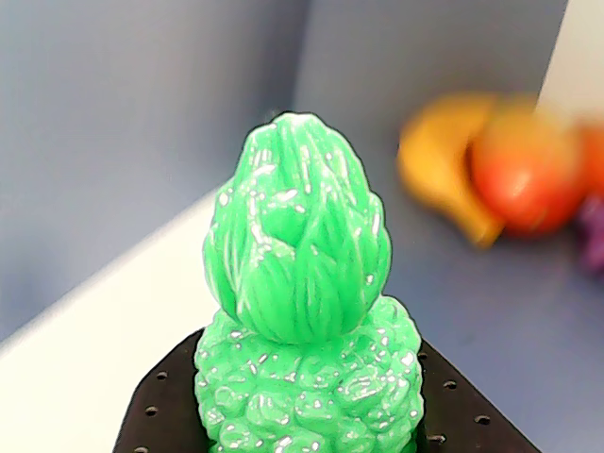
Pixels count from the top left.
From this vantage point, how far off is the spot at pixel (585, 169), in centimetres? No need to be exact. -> around 33 centimetres
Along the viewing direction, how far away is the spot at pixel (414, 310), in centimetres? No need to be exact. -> around 28 centimetres
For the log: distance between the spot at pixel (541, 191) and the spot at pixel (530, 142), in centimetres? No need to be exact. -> around 3 centimetres
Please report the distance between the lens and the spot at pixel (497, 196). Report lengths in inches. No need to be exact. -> around 12 inches
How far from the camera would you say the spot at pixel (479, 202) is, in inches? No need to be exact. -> around 13 inches
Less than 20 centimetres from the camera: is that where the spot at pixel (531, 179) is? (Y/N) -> N
